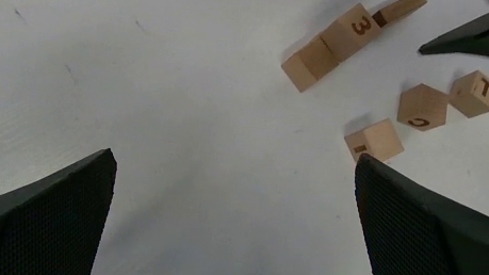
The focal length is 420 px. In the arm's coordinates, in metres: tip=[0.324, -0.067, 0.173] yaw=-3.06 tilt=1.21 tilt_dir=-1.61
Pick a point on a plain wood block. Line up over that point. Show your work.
Plain wood block: pixel (379, 141)
Where the gripper would land: (171, 202)
Error right in the image ≈ 0.160 m
Error up in the image ≈ 0.052 m
Image right, in the arm's axes = (cos(yaw), sin(yaw)) = (cos(-3.06), sin(-3.06)) = (-0.997, -0.082)
Image up, in the arm's axes = (-sin(yaw), cos(yaw)) = (0.082, -0.997)
Move = error right × image right + error up × image up = 0.160 × (-0.997, -0.082) + 0.052 × (0.082, -0.997) = (-0.155, -0.065) m
Target = tip + move = (0.324, -0.067) + (-0.155, -0.065) = (0.169, -0.132) m
Distance to move = √((-0.155)² + (-0.065)²) = 0.168 m
Lined up to begin with (within 0.02 m)? 0.168 ≥ 0.02, so no
